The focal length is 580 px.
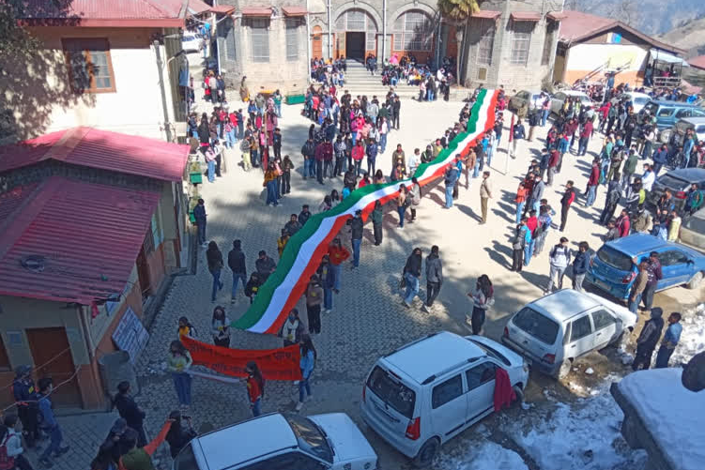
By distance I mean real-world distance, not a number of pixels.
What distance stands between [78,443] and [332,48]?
3162 cm

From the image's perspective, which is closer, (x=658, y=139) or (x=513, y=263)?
(x=513, y=263)

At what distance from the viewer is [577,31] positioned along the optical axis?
3773cm

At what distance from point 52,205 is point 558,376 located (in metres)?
10.6

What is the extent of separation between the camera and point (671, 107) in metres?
28.0

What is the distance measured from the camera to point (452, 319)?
13544 mm

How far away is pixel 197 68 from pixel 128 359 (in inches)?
1183

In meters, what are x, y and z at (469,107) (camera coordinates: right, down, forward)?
(6.07, -6.61, 30.13)

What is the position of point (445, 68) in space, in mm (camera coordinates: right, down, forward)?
(5792, -10415, 36280)

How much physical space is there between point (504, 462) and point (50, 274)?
7914 millimetres

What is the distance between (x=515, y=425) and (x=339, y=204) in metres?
8.32

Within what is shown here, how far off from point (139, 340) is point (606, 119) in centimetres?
2466

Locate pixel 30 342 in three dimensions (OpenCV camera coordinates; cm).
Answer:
(-542, 182, 977)

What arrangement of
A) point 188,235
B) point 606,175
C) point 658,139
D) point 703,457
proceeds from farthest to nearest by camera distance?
point 658,139 → point 606,175 → point 188,235 → point 703,457

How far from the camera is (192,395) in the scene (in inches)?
431

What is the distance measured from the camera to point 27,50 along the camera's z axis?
1260 cm

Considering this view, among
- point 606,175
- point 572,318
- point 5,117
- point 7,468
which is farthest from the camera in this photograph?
point 606,175

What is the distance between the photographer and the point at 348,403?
35.4ft

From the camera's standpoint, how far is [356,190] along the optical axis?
16816mm

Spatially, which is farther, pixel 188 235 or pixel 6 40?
pixel 188 235

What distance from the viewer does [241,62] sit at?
31877mm

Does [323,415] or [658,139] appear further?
[658,139]

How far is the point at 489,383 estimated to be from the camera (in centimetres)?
991
